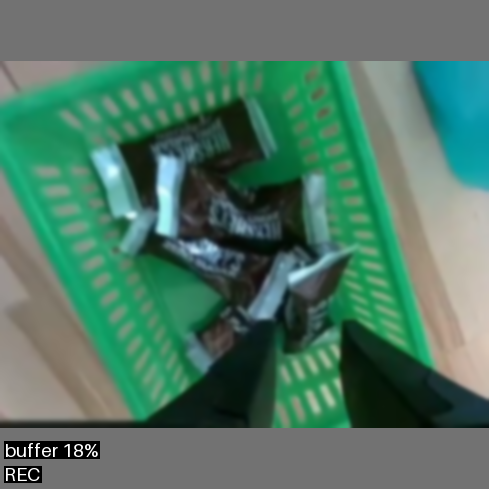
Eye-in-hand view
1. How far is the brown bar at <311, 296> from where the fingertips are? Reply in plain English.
The brown bar at <311, 296> sits 5.7 cm from the gripper's fingertips.
